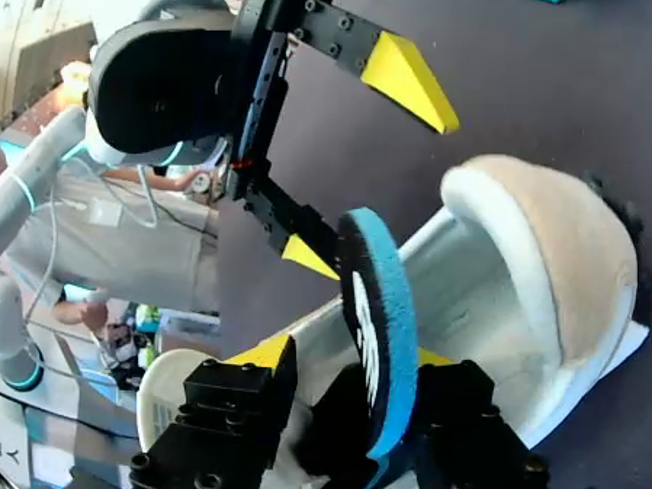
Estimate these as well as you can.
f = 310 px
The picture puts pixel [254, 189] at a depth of 17.7 cm.
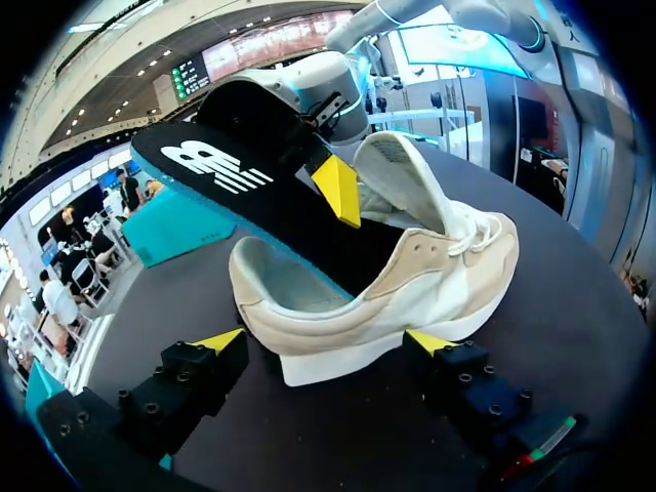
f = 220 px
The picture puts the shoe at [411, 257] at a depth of 10.9 cm.
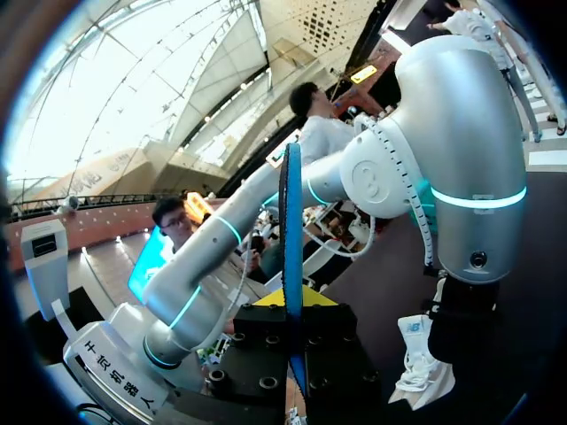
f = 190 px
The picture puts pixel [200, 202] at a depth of 469.1 cm.
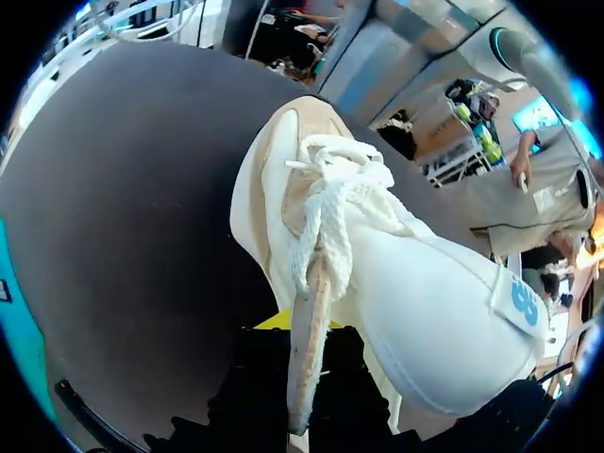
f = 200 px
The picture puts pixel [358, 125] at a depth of 34.4 cm.
